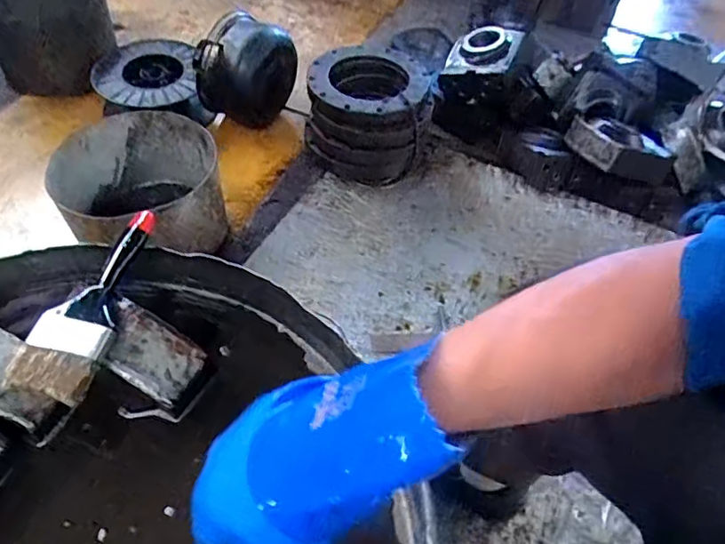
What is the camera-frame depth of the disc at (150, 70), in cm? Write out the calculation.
Edges: (90, 76), (196, 72)
Physical span across the line of sight ≈ 24.1 cm
Span in the image = √((196 - 90)² + (76 - 72)²) = 106 px
Focal length ≈ 560 px
Distance = focal length · physical span / span in the image = 560 · 24.1 / 106 = 127.3 cm
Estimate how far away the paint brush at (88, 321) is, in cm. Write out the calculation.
Edges: (146, 210), (47, 398)
Physical span across the line of sight ≈ 19.7 cm
Span in the image = √((146 - 47)² + (398 - 210)²) = 212 px
Distance = focal length · physical span / span in the image = 560 · 19.7 / 212 = 52.0 cm
